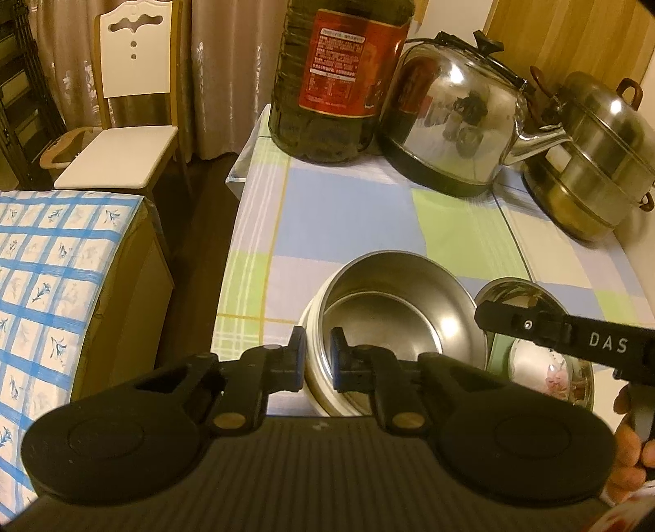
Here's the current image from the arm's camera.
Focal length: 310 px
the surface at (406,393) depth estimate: 7.2 cm
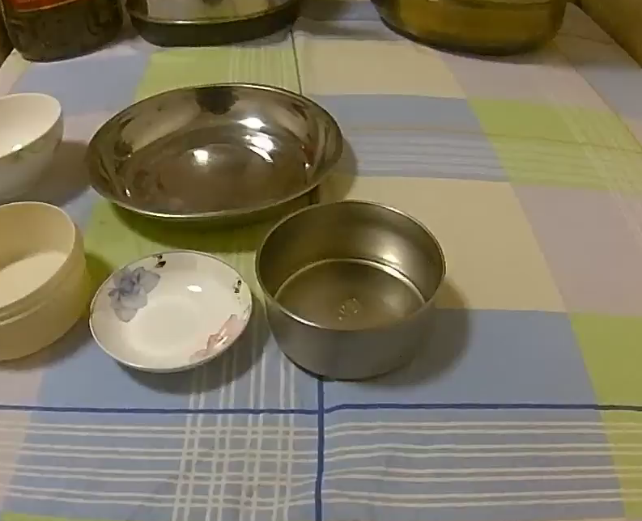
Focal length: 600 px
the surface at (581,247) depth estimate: 44.9 cm
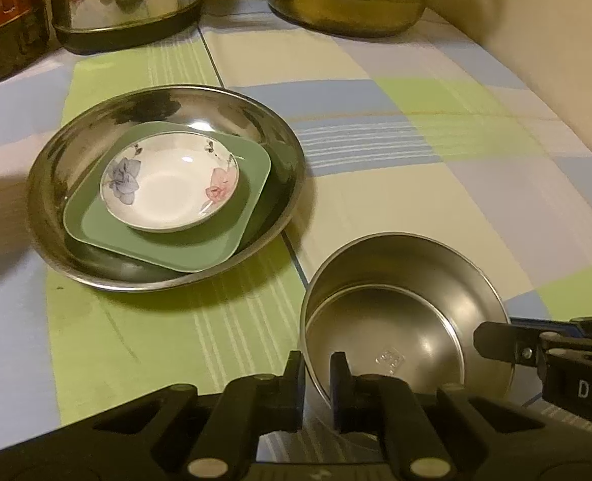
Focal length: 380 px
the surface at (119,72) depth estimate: 38.7 cm
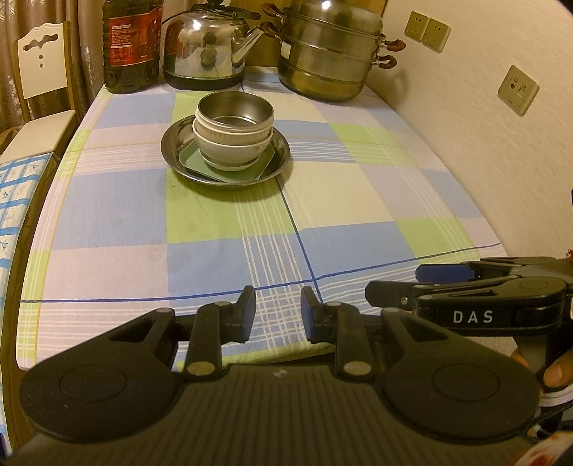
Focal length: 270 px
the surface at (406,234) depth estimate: 40.8 cm
